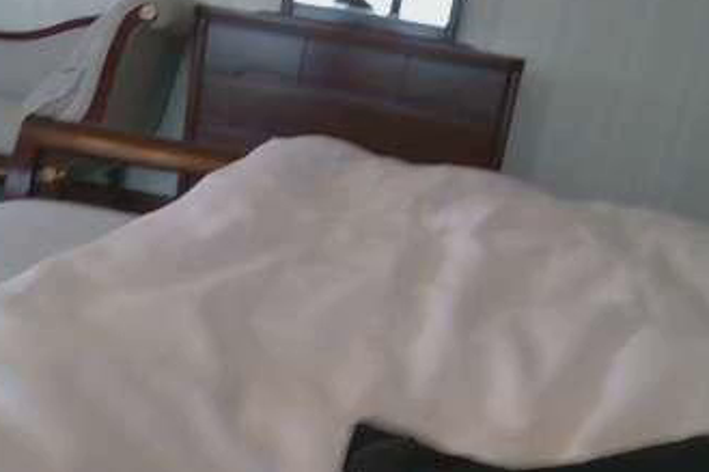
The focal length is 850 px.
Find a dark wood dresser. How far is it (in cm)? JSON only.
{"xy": [412, 100], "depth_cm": 299.5}
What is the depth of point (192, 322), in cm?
49.5
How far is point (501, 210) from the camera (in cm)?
109.7
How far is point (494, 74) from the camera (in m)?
2.94
